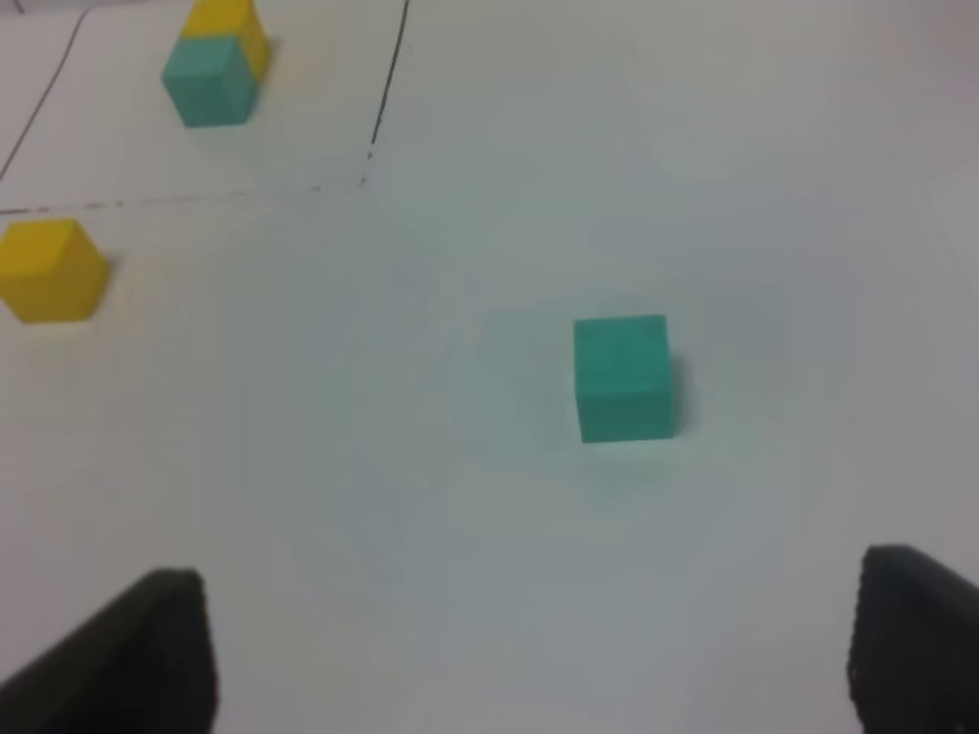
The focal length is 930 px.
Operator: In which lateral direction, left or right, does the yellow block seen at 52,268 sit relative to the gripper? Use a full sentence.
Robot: The side of the gripper that the yellow block seen at 52,268 is on is the left.
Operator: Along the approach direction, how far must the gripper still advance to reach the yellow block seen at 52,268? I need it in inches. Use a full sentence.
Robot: Along the gripper's pointing direction, the yellow block seen at 52,268 lies ahead of the fingertips by 14.8 in.
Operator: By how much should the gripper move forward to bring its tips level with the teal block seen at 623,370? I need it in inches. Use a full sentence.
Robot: To be level with the teal block seen at 623,370, the gripper must still advance 10.3 in.
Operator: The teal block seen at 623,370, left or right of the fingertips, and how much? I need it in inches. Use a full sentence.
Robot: The TCP must translate sideways to align with the teal block seen at 623,370, by 2.4 in right.
